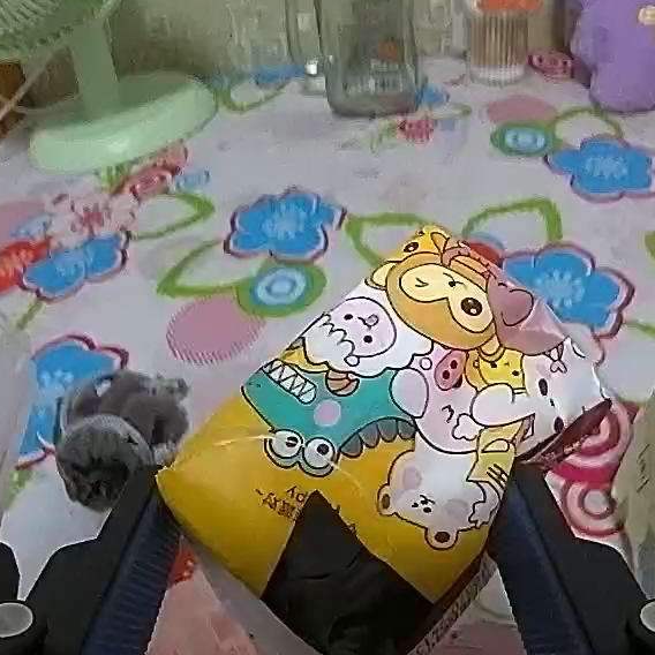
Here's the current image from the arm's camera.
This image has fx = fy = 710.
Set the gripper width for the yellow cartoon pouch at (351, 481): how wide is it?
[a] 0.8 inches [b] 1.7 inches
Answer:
b
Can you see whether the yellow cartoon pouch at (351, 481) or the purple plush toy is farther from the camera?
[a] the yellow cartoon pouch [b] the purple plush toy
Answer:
b
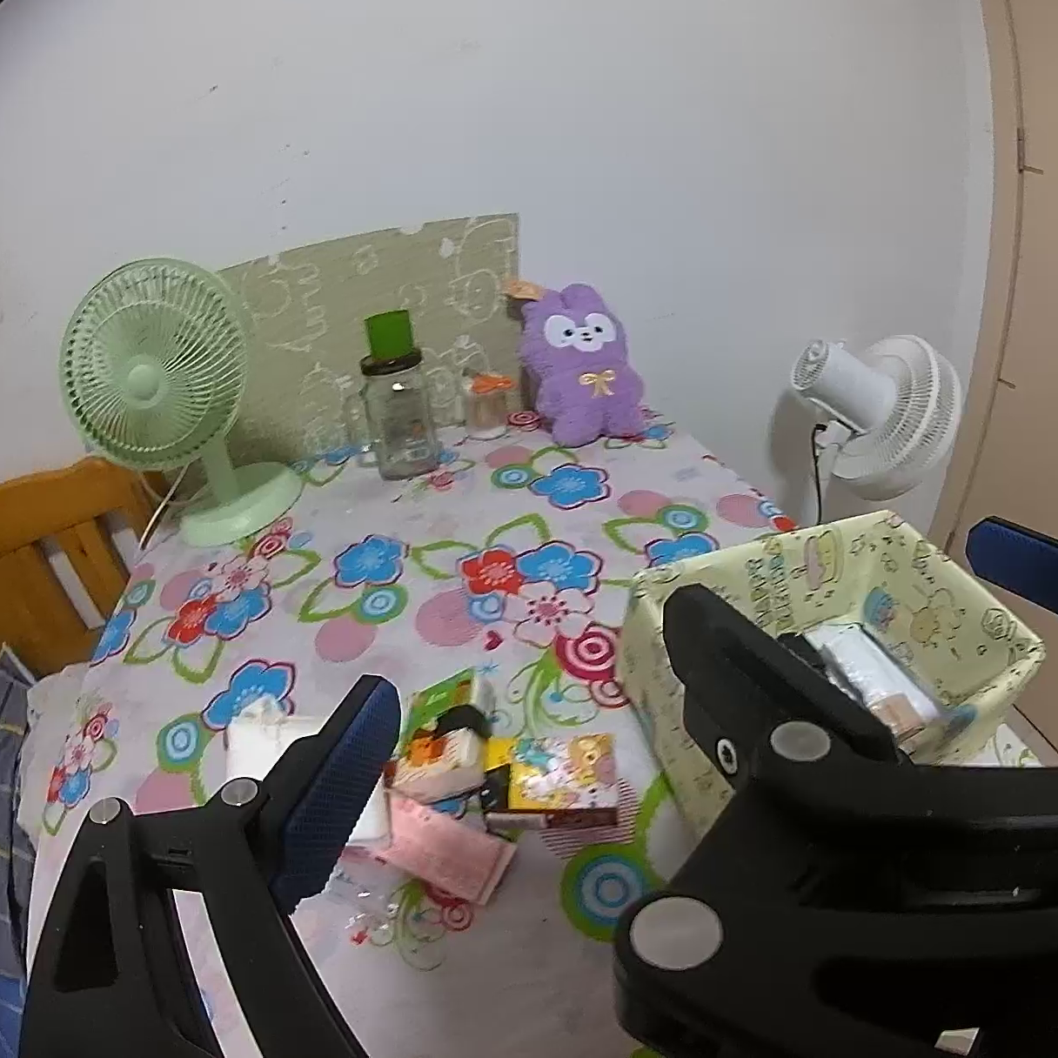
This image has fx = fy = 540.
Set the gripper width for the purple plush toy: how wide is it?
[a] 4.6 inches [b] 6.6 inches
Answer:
a
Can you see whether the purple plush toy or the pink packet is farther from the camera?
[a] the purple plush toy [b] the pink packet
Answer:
a
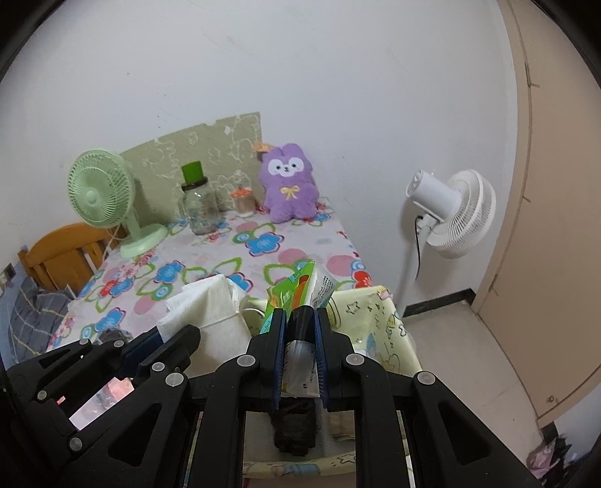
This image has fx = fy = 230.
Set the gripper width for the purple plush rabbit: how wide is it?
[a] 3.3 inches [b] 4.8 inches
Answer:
b
